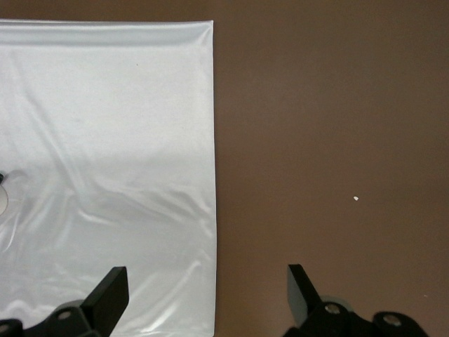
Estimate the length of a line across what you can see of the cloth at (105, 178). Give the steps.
Real span: about 43.7 cm
Edges: (5, 178), (215, 178)
Apparent span = 215 - 5 = 210 px
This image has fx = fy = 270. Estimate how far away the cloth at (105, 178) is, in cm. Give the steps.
Distance from the camera = focal length * real span / apparent span = 270 * 43.7 / 210 = 56.2 cm
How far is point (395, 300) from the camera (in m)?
0.622
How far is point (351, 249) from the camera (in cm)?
59.9
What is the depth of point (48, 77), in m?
0.527
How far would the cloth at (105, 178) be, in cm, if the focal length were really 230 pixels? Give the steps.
Distance from the camera = focal length * real span / apparent span = 230 * 43.7 / 210 = 47.9 cm
